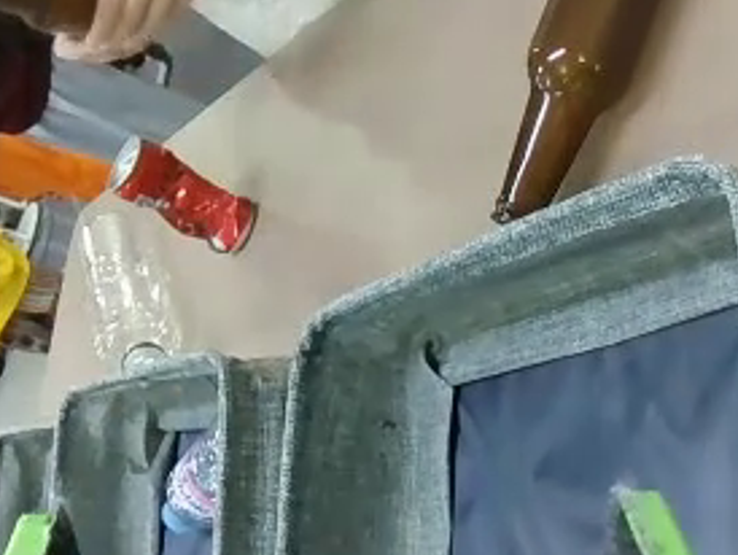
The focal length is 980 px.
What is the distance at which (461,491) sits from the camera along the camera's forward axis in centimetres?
51.7

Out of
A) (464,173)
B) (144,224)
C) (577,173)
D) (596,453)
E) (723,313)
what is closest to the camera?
(723,313)

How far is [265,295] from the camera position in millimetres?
783

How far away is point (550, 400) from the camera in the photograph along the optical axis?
1.575 ft

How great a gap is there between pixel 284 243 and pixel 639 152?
1.186 feet

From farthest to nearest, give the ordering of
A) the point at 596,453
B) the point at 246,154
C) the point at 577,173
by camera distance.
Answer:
the point at 246,154 → the point at 577,173 → the point at 596,453

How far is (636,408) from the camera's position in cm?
43.1

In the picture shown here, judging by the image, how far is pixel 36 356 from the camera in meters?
2.679

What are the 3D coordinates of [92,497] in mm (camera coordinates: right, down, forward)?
(-237, 190, 801)

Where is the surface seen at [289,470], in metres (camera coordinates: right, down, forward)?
(-0.042, 0.102, 0.506)

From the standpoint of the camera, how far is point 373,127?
2.312ft

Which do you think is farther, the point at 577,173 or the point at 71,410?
the point at 71,410

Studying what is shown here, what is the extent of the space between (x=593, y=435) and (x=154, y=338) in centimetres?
60.0

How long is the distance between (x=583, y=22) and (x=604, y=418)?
197 millimetres

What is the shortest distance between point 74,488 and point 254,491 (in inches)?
11.17

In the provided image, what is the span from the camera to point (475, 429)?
52.1cm

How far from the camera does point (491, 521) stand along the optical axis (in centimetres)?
49.1

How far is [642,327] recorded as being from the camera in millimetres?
437

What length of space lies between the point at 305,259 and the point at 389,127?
0.408ft

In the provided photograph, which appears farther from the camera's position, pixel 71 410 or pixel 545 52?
pixel 71 410

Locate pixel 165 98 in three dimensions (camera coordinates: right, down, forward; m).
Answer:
(-0.517, -0.458, 2.416)

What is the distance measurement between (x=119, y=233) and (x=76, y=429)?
0.389 meters
